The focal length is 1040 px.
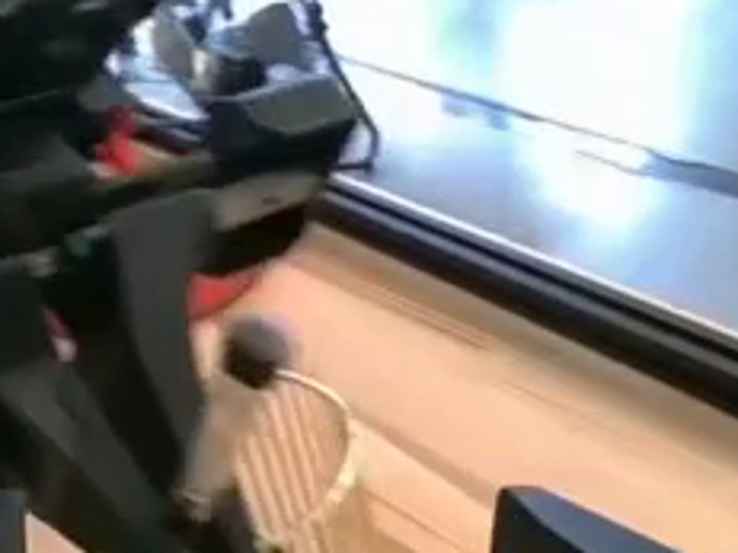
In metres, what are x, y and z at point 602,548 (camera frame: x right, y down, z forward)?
(0.020, 0.024, 0.093)

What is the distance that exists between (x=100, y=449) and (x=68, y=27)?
78 millimetres

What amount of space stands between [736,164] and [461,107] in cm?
71.5

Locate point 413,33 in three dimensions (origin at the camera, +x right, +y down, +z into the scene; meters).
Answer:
(0.113, -0.716, 3.210)

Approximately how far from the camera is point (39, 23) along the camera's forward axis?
17.9 centimetres

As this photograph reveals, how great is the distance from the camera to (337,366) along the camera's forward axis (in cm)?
49.3

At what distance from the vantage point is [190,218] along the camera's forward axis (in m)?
0.21

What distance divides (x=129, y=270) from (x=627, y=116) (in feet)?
7.97

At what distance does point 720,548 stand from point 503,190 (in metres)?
2.02

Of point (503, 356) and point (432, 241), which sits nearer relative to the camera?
point (503, 356)

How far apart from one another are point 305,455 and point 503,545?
219 mm

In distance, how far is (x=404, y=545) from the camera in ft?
1.30

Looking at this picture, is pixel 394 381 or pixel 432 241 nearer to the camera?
pixel 394 381

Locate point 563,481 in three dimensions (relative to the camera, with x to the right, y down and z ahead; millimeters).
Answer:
(72, 79, 410)

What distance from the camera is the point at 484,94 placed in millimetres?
2773

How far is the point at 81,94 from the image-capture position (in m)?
0.22

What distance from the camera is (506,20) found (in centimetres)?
315.3

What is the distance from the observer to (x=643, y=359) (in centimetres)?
45.5

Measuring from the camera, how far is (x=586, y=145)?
2452 mm

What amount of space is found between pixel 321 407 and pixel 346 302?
0.22 meters
